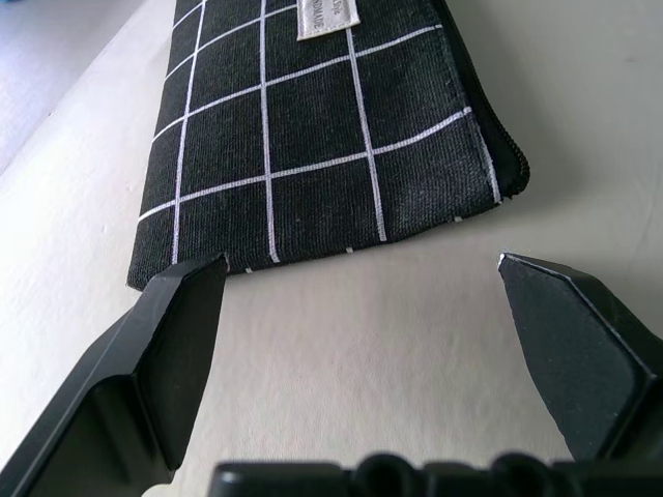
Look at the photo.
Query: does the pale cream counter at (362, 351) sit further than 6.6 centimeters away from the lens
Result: yes
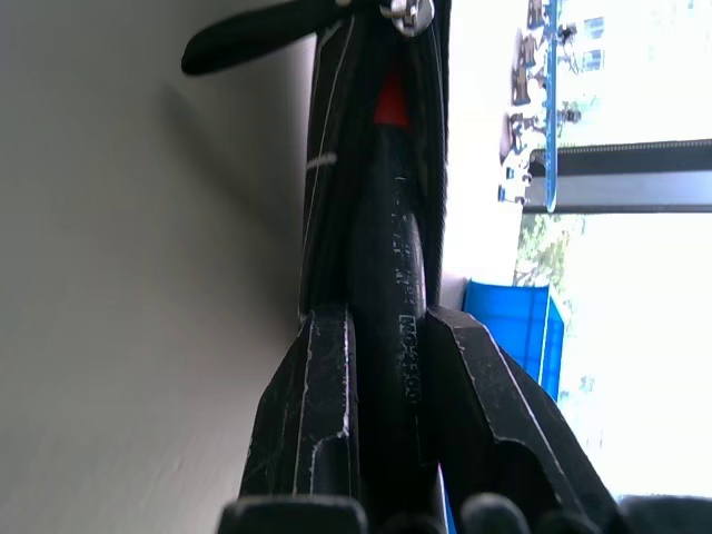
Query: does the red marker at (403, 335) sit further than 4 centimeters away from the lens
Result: yes
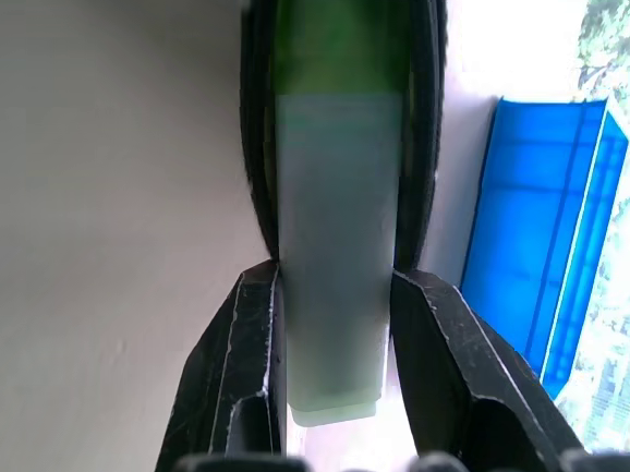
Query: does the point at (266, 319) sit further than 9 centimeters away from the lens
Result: no
